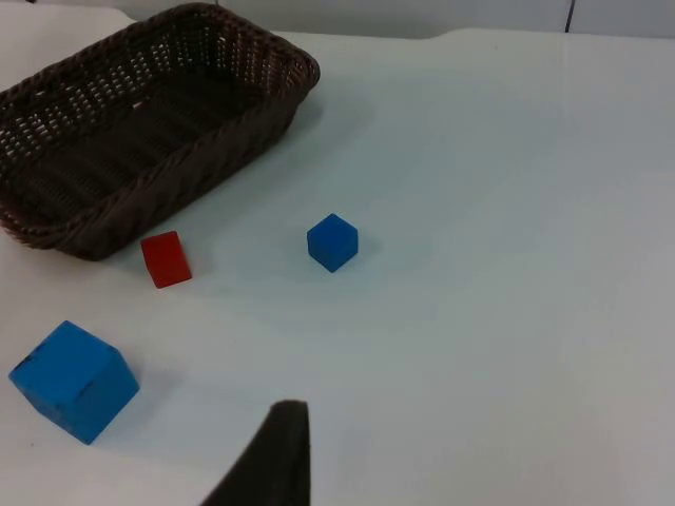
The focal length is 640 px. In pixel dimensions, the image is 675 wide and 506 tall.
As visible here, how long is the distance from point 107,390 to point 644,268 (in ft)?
1.295

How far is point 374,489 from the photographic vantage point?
15.41 inches

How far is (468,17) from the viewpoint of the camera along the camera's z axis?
0.716 meters

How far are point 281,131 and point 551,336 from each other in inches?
11.73

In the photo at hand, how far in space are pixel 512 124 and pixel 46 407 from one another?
461mm

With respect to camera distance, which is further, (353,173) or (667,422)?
(353,173)

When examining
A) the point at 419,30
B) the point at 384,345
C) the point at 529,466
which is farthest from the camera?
the point at 419,30

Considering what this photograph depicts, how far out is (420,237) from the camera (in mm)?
524

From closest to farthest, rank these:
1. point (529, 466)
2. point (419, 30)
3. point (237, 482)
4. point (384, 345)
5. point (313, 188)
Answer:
1. point (237, 482)
2. point (529, 466)
3. point (384, 345)
4. point (313, 188)
5. point (419, 30)

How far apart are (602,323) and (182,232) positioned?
0.336 m

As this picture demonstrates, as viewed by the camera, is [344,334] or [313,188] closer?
[344,334]

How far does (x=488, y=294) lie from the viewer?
482 millimetres

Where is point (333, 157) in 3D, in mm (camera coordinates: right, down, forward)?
(-2, -105, 594)

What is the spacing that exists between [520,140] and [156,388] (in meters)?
0.385

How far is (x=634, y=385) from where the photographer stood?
1.400 ft

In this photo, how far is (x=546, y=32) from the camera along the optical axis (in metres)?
0.709

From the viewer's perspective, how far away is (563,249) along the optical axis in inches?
19.95

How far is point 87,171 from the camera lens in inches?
23.00

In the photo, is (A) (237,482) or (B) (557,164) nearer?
(A) (237,482)

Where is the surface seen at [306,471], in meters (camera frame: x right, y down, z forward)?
(-0.005, 0.033, 0.105)

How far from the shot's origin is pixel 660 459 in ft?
1.291

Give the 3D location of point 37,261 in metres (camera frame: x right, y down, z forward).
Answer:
(-0.243, -0.008, 0.527)

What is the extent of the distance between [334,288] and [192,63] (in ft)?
1.067
